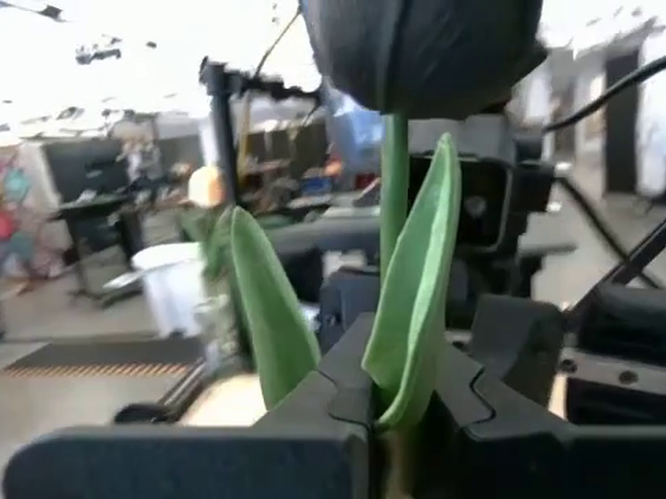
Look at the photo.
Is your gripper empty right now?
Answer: No, it's holding a flower.
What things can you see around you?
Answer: Dark flower with green leaves, black gripper, robotic equipment, white bin, cables, dark floor mat
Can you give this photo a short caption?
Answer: A robot gripper holds a dark-headed flower upright in a cluttered workshop.
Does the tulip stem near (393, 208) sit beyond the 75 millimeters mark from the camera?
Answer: yes
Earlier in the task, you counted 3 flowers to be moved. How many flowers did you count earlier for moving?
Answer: I counted 3 flowers to be moved.
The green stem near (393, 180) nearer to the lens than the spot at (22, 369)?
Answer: yes
